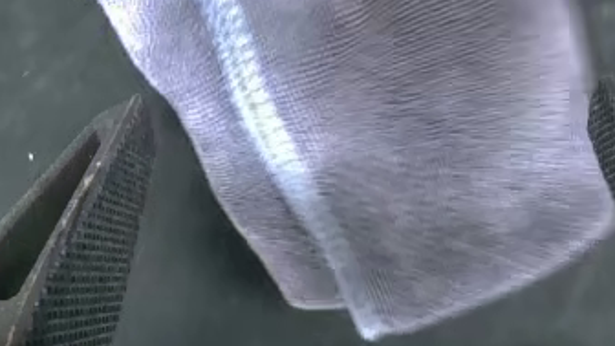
**Which is closer: the point at column 145, row 152, the point at column 463, row 140?**
point at column 145, row 152

**whats closer to the camera the point at column 59, row 282 or the point at column 280, row 158**
point at column 59, row 282

**Could you work out the distance between the point at column 280, row 158 and the point at column 140, row 270? Give it in centimetres.**
6.8

